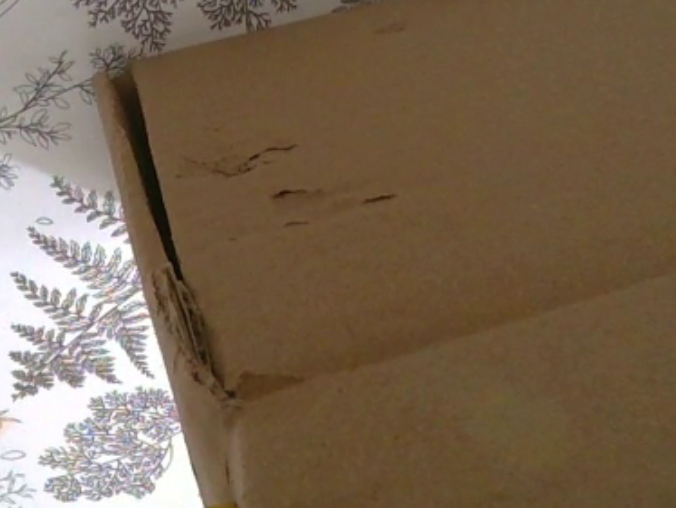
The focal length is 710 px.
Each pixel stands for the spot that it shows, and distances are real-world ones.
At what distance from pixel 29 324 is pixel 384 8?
0.16 metres

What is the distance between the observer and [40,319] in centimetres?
24.3

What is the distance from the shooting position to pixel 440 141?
5.90 inches

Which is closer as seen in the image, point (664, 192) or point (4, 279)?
point (664, 192)

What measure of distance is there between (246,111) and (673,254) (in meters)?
0.10

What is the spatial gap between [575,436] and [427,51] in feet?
0.43

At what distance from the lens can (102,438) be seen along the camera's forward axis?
27.5 centimetres

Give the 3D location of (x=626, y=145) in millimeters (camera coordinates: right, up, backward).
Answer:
(55, 21, -144)

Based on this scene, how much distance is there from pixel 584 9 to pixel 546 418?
0.508 feet

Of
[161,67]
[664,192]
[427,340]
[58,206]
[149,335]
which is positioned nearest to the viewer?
[427,340]

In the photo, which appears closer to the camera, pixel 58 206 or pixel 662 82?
pixel 662 82

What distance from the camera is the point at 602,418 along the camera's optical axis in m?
0.09

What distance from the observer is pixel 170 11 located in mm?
213

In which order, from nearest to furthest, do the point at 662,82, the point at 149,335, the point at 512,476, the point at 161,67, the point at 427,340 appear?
1. the point at 512,476
2. the point at 427,340
3. the point at 662,82
4. the point at 161,67
5. the point at 149,335

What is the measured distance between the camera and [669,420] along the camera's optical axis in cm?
8.4

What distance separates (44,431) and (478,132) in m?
0.21

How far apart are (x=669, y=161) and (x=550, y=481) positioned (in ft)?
0.27

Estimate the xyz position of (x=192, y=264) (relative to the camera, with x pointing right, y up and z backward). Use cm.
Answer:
(-2.6, -0.2, -12.3)

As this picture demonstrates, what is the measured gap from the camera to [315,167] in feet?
0.48

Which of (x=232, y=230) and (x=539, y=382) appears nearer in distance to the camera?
(x=539, y=382)

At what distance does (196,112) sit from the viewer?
0.18 m

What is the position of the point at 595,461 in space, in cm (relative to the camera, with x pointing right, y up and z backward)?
(2.8, -2.3, -8.0)

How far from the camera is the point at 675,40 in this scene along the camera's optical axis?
0.598 ft
